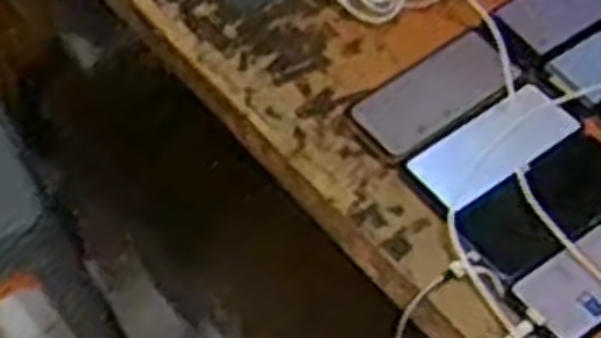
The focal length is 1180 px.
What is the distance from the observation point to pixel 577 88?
1.12 metres

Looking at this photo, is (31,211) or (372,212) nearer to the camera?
(372,212)

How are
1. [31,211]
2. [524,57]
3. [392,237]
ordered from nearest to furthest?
[392,237] < [524,57] < [31,211]

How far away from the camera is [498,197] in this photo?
1.02 m

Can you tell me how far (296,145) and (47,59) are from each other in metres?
0.90

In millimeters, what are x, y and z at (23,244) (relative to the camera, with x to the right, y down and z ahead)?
(-357, 97, 1537)

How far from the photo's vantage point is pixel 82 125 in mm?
1972

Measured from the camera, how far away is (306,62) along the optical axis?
117.0 cm

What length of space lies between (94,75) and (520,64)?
3.091ft

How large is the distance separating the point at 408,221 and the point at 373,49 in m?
0.21

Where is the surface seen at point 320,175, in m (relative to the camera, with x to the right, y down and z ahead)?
(0.018, 0.006, 1.089)

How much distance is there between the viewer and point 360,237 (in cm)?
106.3

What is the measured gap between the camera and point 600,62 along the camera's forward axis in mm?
1149

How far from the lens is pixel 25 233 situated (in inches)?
60.09

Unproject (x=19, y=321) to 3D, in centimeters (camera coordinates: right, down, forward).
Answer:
(-46.0, 25.1, 195.9)

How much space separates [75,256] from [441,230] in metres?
0.76

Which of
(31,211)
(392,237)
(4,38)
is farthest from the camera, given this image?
(4,38)

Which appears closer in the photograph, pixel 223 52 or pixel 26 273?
pixel 223 52

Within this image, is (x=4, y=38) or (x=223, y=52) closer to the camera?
(x=223, y=52)

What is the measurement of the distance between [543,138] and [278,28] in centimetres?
29.3

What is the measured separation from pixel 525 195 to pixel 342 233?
0.17m

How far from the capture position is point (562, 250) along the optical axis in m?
0.99

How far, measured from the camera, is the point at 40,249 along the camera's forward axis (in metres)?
1.56
